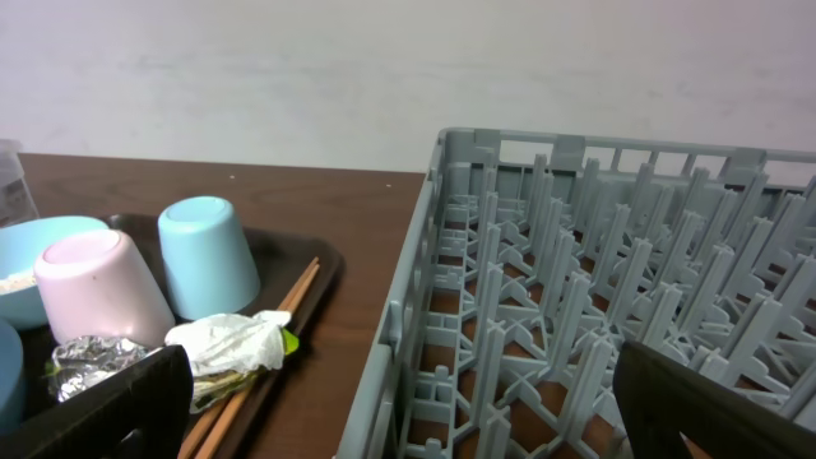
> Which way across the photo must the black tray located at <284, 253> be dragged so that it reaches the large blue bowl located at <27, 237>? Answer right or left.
Left.
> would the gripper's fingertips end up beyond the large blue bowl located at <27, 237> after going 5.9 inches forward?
No.
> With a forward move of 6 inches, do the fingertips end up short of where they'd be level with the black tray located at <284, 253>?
Yes.
